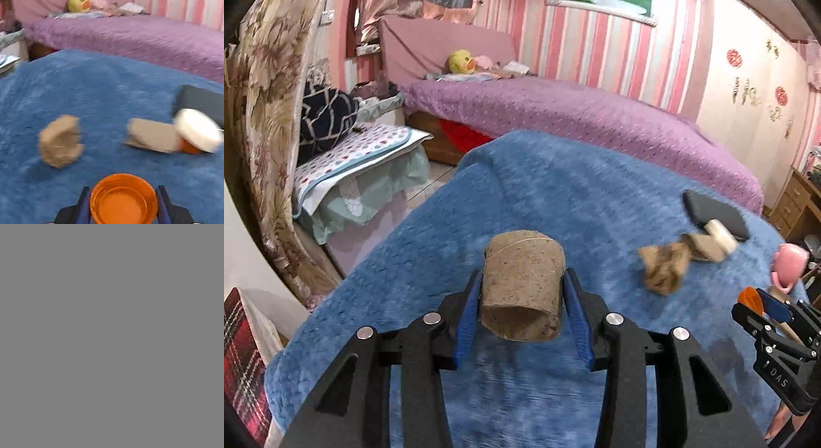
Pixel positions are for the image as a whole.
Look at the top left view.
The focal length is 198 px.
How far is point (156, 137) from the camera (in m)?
0.200
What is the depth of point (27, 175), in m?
0.176
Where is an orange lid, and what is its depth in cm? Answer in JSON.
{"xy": [123, 206], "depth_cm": 11.2}
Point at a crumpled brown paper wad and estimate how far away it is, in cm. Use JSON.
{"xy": [59, 142], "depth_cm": 17.2}
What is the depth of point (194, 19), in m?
2.244
